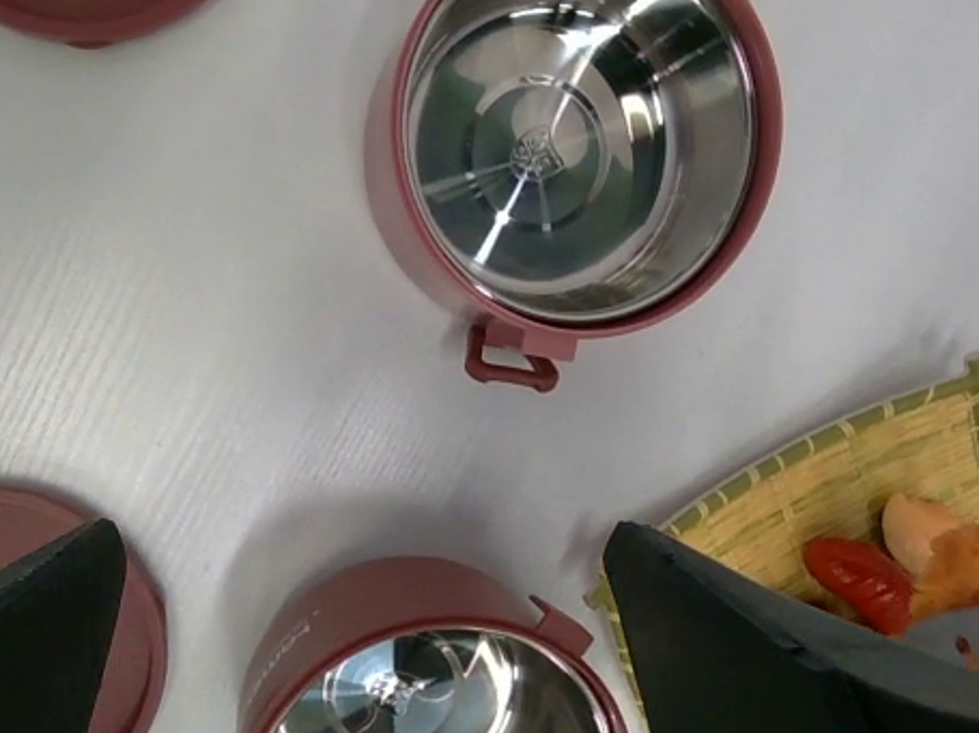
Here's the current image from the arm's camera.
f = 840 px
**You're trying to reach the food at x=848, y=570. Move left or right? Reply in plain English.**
Relative to my fingers, the food at x=848, y=570 is on my right.

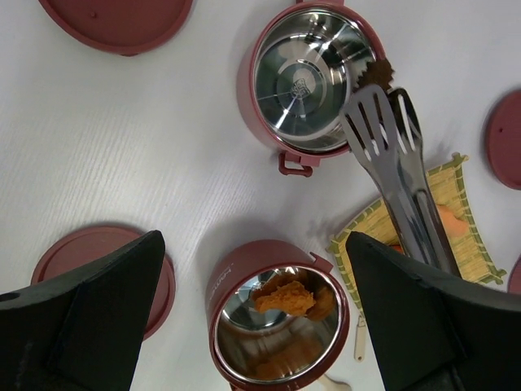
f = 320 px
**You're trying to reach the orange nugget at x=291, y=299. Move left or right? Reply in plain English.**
Relative to my fingers, the orange nugget at x=291, y=299 is on my right.

